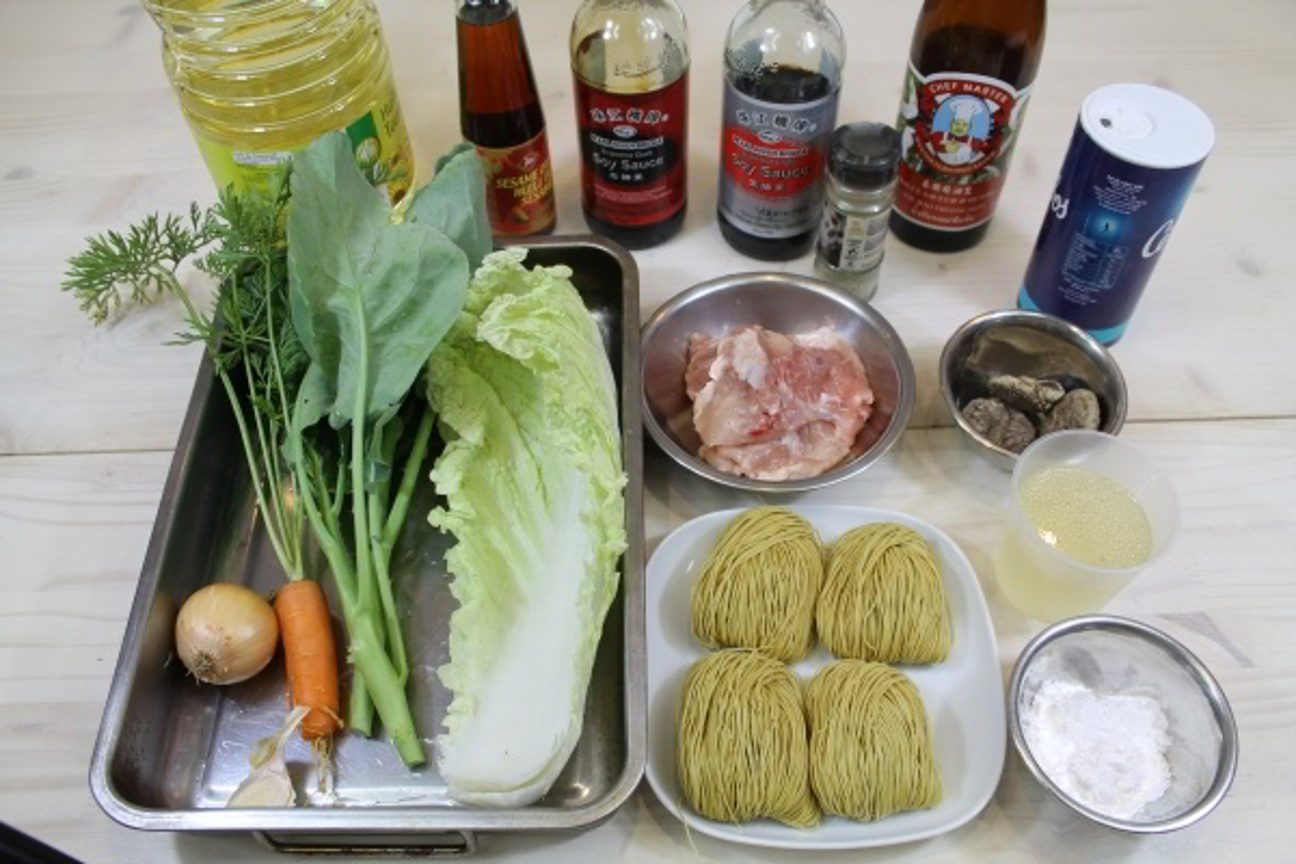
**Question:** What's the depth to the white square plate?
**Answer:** 74.5 centimetres

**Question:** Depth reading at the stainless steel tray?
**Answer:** 71.9 centimetres

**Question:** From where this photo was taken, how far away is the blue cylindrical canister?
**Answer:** 79.4 centimetres

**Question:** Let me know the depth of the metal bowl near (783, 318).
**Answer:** 89.1 centimetres

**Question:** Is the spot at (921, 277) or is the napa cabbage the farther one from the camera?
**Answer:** The spot at (921, 277)

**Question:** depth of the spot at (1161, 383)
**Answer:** 87.7 centimetres

